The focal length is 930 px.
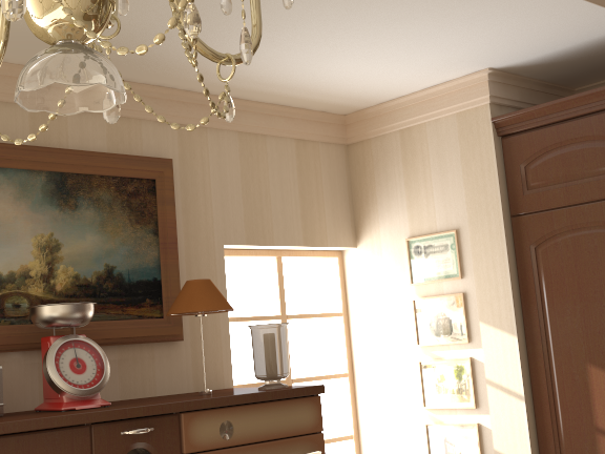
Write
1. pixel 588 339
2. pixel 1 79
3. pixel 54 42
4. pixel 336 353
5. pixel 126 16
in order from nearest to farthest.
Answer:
pixel 54 42 → pixel 126 16 → pixel 1 79 → pixel 588 339 → pixel 336 353

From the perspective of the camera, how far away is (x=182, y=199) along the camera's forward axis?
3.56 meters

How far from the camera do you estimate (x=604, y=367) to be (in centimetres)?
336

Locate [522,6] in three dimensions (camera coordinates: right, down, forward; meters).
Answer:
(0.71, -0.71, 2.99)

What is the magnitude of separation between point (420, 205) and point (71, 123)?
1498mm

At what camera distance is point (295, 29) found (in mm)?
3020

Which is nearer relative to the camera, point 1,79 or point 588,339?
point 1,79

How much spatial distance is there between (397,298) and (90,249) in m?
1.41

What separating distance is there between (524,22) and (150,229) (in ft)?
4.95

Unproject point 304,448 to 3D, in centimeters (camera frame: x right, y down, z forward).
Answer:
(0, 74, 315)

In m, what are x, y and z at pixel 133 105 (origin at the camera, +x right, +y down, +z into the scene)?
(-0.63, -0.45, 3.45)

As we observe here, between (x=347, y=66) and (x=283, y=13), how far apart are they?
657 mm

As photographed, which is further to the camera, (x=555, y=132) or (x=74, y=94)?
(x=555, y=132)

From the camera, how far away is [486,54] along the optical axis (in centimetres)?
347

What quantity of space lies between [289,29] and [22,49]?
869 mm

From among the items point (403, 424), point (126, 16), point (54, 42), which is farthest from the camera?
point (403, 424)

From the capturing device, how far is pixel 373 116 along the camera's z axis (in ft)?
13.5

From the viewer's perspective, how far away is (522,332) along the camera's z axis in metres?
3.61

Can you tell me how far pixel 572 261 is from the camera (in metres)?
3.46

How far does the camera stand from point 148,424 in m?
2.75

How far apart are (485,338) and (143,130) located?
155cm

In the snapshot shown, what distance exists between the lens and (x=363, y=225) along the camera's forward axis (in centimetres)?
417

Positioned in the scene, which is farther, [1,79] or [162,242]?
[162,242]
